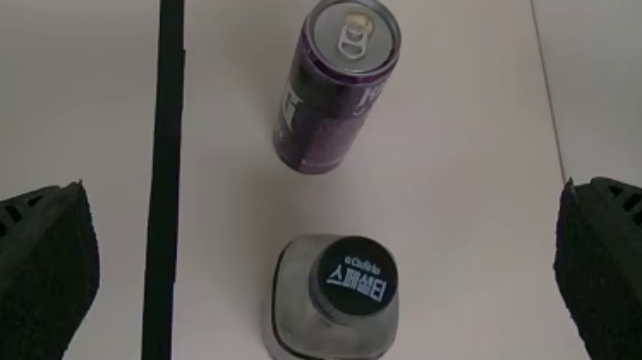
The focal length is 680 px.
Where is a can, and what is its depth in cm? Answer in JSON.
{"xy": [349, 42], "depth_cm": 37.4}
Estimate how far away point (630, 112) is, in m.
0.482
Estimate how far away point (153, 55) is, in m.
0.505
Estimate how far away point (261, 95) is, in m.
0.514
